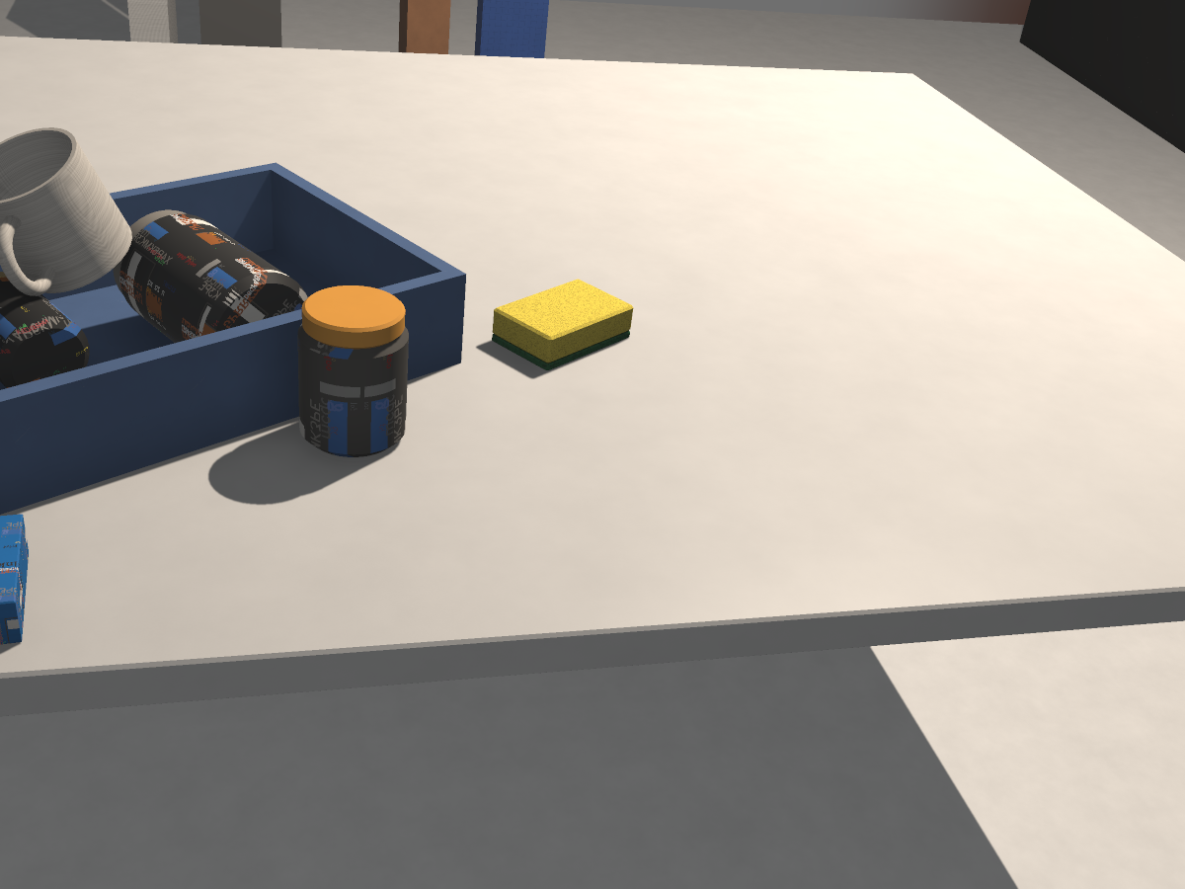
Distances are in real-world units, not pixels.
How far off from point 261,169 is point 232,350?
30.6 centimetres

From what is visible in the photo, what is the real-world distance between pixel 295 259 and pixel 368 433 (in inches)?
12.27

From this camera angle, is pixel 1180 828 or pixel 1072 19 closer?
pixel 1180 828

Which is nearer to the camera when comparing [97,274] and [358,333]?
[358,333]

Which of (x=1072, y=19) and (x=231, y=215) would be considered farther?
(x=1072, y=19)

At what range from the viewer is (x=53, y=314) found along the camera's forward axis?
2.810 feet

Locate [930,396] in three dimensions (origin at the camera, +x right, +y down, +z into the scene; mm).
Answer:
(269, -38, 1023)

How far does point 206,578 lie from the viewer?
739 mm

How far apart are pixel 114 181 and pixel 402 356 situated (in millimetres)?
539

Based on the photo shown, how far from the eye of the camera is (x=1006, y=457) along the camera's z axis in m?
0.953

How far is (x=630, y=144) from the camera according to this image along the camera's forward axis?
1470mm

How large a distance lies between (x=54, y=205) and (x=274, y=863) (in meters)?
0.917

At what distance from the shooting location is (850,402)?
1001mm

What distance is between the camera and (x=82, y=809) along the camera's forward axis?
5.056 ft

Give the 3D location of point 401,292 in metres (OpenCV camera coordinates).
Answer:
(-0.136, -0.108, 0.913)

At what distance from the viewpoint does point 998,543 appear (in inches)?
33.67

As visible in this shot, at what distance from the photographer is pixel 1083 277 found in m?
1.272
